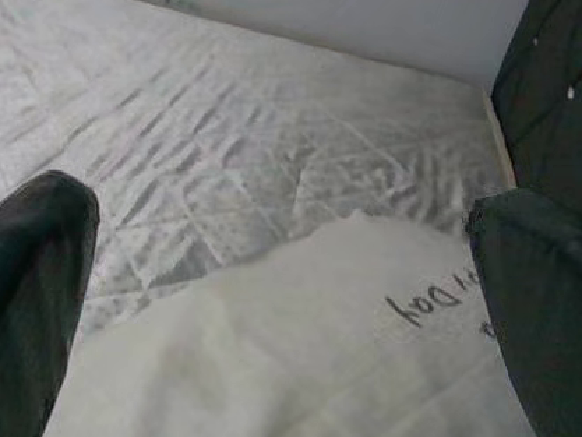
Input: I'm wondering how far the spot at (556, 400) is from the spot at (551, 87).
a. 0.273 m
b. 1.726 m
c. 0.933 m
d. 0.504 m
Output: c. 0.933 m
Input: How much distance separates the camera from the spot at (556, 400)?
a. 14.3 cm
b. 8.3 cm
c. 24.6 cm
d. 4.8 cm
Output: b. 8.3 cm
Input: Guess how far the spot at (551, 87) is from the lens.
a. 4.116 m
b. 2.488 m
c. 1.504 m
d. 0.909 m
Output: d. 0.909 m
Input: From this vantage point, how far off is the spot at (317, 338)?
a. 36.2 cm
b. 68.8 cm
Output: a. 36.2 cm
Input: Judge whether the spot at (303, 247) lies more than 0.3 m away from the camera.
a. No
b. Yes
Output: b. Yes
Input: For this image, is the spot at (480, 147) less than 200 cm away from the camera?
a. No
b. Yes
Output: b. Yes
